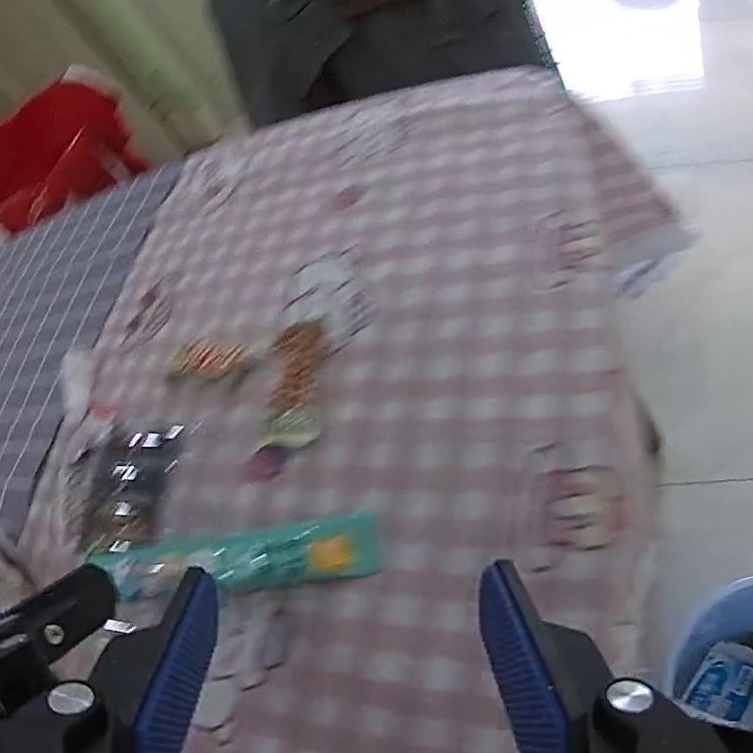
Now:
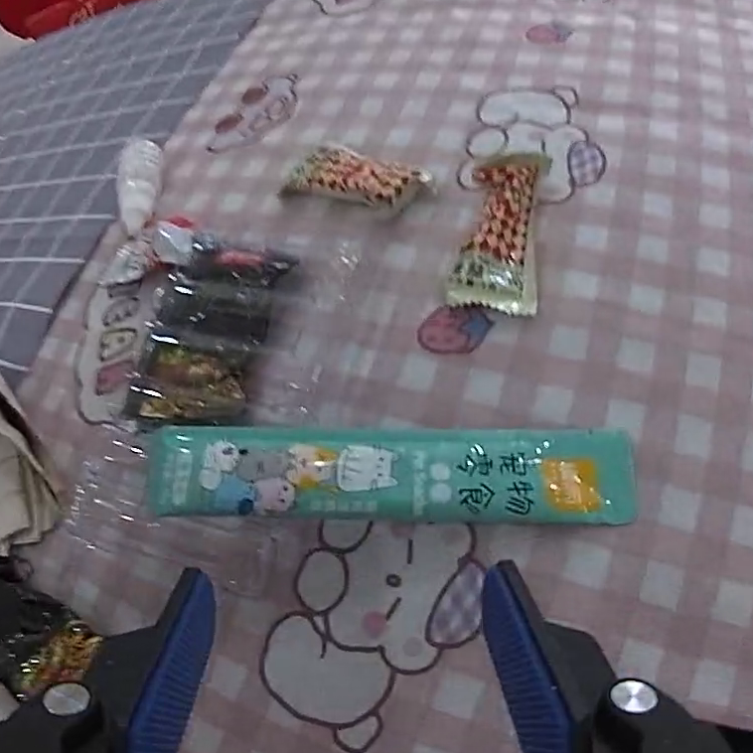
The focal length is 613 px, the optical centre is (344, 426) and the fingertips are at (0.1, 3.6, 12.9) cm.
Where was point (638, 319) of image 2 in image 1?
[386, 426]
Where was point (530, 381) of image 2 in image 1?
[312, 488]
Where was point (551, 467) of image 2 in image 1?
[318, 544]
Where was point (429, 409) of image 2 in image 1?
[251, 519]
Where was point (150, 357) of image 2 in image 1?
[92, 510]
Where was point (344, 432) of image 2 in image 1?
[203, 542]
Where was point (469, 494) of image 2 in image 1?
[264, 569]
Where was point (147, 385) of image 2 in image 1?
[91, 530]
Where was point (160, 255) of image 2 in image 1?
[93, 440]
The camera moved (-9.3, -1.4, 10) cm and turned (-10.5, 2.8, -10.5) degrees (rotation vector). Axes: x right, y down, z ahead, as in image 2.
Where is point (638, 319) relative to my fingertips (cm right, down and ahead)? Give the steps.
In image 1: (386, 426)
Lens distortion: too large to triangulate
Depth by eye ≈ 19.3 cm
Right of the camera ≈ 10.2 cm
Down from the camera ≈ -3.7 cm
Offset = (right, down, depth) - fingertips = (10.2, -3.7, 19.3) - (0.1, 3.6, 12.9) = (10.1, -7.3, 6.4) cm
Is that point where the fingertips would close? no
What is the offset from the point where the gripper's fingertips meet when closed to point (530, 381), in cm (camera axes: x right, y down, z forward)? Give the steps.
In image 1: (312, 488)
Lens distortion: small
With the camera's turn undone = (312, 488) rotated by (10.5, -2.8, 10.5) degrees = (281, 366)
Disparity in x = 281 - 530 = -249 px
Pixels from centre = 281 - 344 = -63 px
Depth = (focal length × move right - pixels from centre × move ahead) / disparity = (613 × (-9.3) - (-63) × 10) / (-249) = (-5700.9 - (-630)) / (-249) = -5070.9 / (-249) = 20.4 cm
Right of the camera ≈ 6.4 cm
Down from the camera ≈ -1.5 cm
Offset = (right, down, depth) - fingertips = (6.4, -1.5, 20.4) - (0.1, 3.6, 12.9) = (6.3, -5.1, 7.5) cm
Is that point where the fingertips would close? no
